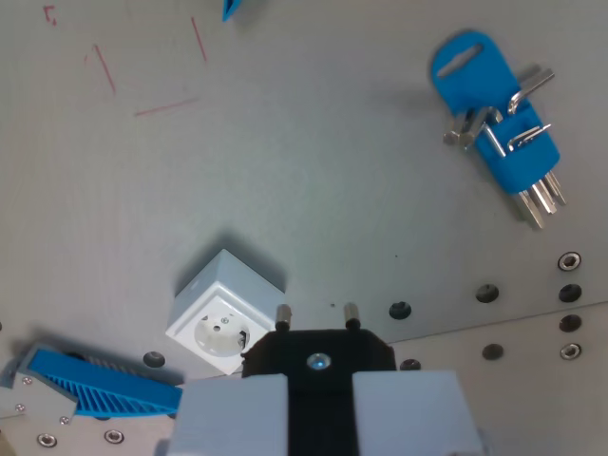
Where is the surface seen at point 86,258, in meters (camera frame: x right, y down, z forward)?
(-0.166, 0.012, 0.444)

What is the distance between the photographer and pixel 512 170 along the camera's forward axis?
39.4 cm

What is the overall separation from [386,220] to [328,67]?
4.74 inches

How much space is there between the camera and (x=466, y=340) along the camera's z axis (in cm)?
48.8

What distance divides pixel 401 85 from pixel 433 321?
0.196 m

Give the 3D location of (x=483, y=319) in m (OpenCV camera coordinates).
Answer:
(0.145, 0.063, 0.478)

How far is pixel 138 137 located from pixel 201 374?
21.2 centimetres

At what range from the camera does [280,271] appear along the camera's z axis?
452 mm

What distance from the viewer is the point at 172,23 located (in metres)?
0.365

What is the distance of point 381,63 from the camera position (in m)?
0.380

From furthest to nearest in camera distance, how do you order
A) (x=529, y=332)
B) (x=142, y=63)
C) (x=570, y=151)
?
1. (x=529, y=332)
2. (x=570, y=151)
3. (x=142, y=63)

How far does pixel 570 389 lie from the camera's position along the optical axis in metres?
0.518

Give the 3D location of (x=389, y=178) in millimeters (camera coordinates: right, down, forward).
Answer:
(60, -47, 418)

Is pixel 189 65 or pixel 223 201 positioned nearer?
pixel 189 65

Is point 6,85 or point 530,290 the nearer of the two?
point 6,85

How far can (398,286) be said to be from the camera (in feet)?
1.513

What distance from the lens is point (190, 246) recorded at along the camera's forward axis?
0.440 m

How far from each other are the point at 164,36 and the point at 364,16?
0.126 meters

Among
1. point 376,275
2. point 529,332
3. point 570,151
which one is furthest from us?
point 529,332

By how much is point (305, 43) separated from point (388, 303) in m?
0.212

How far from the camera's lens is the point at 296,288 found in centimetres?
45.9

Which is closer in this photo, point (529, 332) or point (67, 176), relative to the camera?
point (67, 176)

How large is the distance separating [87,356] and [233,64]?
0.900 ft
